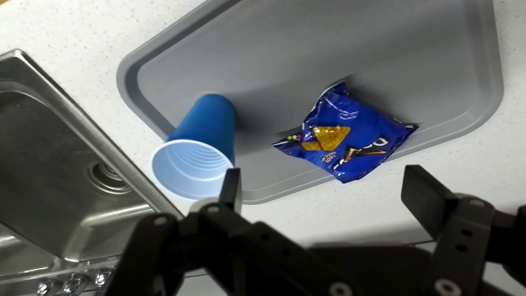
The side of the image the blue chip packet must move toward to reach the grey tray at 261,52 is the left.
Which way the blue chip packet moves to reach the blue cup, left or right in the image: left.
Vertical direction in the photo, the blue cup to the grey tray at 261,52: up.
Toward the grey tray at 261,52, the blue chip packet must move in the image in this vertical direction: up.
